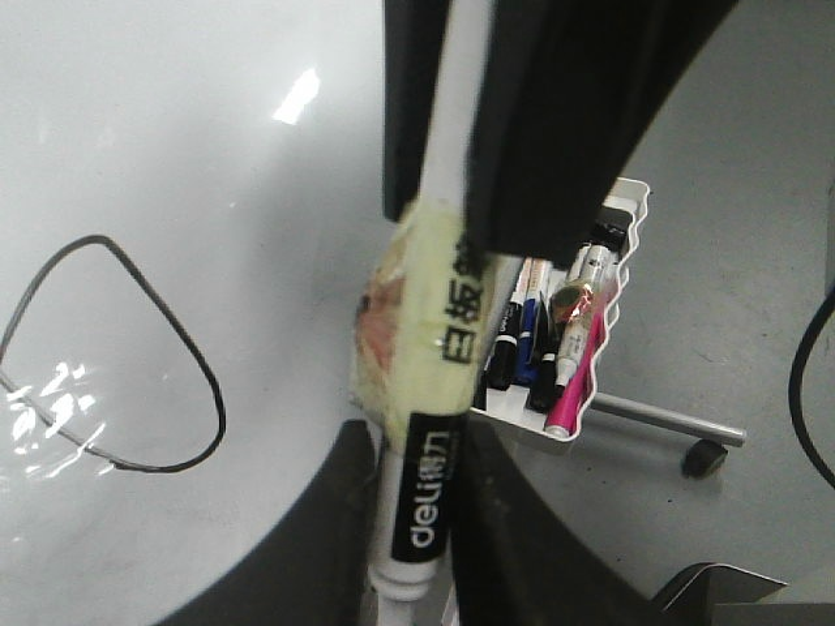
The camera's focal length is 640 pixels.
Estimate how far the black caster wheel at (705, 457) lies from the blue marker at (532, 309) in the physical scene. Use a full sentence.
Measured point to point, the blue marker at (532, 309) and the black caster wheel at (705, 457) are 82.8 cm apart.
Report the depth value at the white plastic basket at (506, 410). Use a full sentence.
The white plastic basket at (506, 410) is at a depth of 42.1 cm.
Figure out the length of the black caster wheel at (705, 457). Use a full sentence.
The real-world length of the black caster wheel at (705, 457) comes to approximately 8.0 cm.
